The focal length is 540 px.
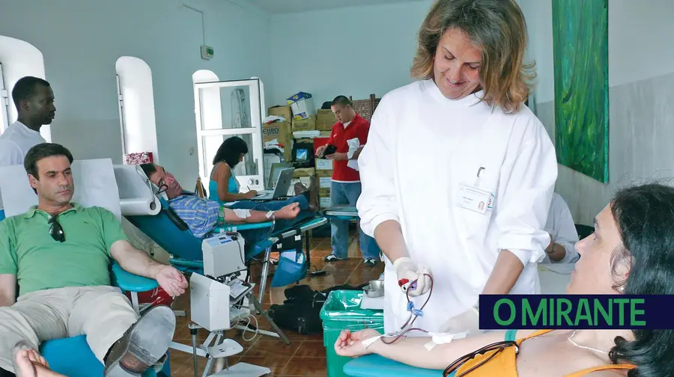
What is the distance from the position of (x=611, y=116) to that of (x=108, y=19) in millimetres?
4099

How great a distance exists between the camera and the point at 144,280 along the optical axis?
224cm

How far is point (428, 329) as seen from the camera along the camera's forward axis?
55.6 inches

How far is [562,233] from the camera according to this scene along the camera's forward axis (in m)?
2.54

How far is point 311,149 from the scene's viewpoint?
7418 mm

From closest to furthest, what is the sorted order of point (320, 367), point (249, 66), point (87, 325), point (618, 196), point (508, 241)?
point (618, 196), point (508, 241), point (87, 325), point (320, 367), point (249, 66)

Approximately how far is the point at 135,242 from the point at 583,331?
430 cm

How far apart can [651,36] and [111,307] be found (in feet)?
7.20

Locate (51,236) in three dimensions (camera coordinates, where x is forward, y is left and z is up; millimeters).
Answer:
(2441, 1281, -217)

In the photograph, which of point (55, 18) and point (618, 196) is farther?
point (55, 18)

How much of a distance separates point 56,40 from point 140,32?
1.14 m

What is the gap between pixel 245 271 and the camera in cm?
298

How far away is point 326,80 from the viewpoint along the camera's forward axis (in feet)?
27.6

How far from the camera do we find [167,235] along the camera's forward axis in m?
3.04

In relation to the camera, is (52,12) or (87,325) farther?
(52,12)

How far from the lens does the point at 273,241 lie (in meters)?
3.21

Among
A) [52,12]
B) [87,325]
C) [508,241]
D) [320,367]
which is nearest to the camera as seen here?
[508,241]

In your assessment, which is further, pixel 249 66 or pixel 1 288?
pixel 249 66

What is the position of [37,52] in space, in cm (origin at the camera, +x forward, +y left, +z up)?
(399, 220, 100)

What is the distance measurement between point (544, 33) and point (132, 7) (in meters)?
3.63

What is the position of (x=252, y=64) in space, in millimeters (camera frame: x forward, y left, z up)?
(7867, 1228, 1791)

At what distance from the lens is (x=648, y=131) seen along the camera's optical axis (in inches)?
74.9

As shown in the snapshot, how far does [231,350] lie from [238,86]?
14.1 ft
